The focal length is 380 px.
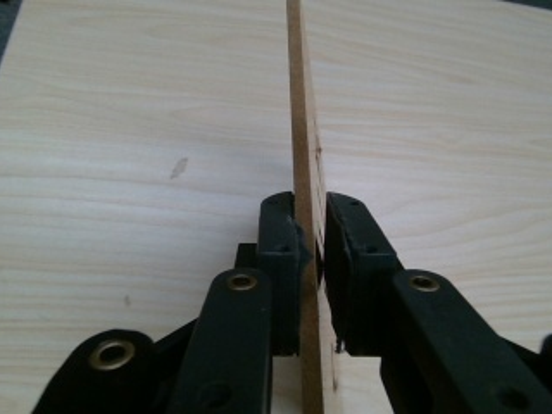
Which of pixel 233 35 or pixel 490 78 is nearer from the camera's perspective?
pixel 233 35

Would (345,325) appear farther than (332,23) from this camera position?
No

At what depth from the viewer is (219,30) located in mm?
278

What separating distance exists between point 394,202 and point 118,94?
192 mm

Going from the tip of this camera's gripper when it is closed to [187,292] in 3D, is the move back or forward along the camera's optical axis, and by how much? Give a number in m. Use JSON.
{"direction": "forward", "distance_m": 0.085}

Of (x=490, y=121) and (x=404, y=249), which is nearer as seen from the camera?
(x=404, y=249)

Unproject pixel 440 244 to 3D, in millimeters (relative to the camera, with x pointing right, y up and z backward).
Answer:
(108, -24, -244)

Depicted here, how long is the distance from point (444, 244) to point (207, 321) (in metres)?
0.218

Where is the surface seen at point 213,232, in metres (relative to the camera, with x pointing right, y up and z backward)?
(-0.036, -0.014, -0.215)

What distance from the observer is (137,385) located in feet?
0.178

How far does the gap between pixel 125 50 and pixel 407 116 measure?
0.681 feet

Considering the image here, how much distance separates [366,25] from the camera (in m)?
0.315

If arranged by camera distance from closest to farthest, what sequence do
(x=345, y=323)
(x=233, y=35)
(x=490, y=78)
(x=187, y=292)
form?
1. (x=345, y=323)
2. (x=187, y=292)
3. (x=233, y=35)
4. (x=490, y=78)

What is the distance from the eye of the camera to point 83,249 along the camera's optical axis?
0.196 meters

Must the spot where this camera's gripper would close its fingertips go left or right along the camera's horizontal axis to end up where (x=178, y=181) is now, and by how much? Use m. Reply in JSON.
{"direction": "left", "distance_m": 0.068}

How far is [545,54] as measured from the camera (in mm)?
353

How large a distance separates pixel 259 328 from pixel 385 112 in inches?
9.88

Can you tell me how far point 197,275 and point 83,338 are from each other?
0.061 meters

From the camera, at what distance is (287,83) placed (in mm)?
271

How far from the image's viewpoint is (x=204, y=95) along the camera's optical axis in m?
0.251

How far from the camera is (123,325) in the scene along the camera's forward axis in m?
0.186

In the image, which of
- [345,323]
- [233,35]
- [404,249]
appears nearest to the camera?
[345,323]

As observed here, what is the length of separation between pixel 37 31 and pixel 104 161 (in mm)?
107

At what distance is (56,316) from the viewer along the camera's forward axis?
0.181 metres

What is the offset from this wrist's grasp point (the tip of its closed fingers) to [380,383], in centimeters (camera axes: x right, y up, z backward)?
(4.6, -8.7, -8.6)

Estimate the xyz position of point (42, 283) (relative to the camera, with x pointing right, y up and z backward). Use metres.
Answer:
(-0.117, -0.038, -0.186)

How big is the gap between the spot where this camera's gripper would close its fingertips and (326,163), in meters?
0.144
